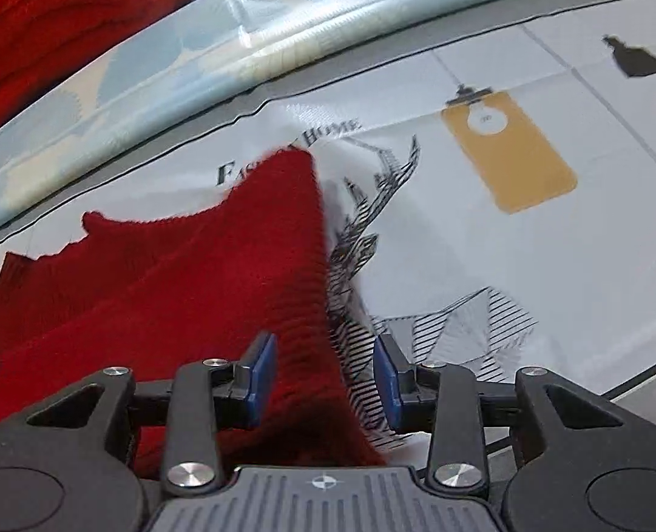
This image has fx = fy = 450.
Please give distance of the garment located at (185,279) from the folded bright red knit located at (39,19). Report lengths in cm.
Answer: I'd say 55.1 cm.
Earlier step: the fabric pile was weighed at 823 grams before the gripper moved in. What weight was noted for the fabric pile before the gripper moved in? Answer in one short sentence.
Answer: The fabric pile weighed 823 grams.
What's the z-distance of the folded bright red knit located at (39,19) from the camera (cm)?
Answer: Maybe 48.2 cm.
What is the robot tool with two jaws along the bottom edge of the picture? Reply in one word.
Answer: Gripper
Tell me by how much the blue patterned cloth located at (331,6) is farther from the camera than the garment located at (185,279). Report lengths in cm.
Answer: I'd say 21.0 cm.
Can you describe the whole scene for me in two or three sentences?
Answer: A black gripper with blue-tipped fingers reaches over a piece of red knitted fabric lying on a white printed sheet. The sheet shows a striped geometric design with antler-like shapes, some lettering and a tan clipboard-like picture. A pale blue patterned strip and more red fabric are at the upper left.
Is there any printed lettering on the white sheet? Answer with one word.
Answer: Yes
